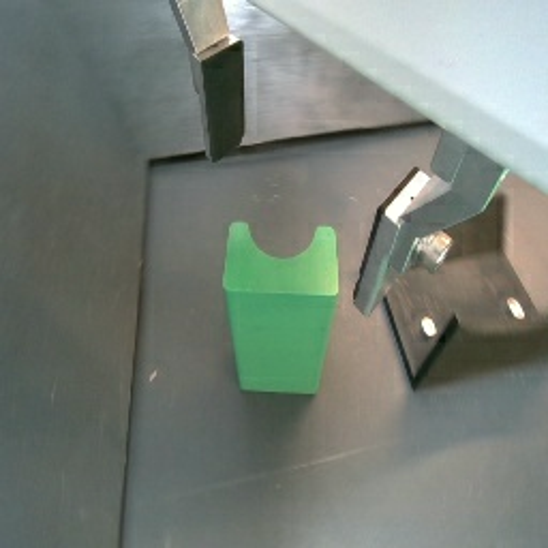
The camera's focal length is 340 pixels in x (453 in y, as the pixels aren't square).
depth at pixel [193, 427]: 239 millimeters
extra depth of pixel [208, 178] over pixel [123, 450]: 131 millimeters
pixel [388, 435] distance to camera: 236 millimeters
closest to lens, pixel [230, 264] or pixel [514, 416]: pixel [230, 264]
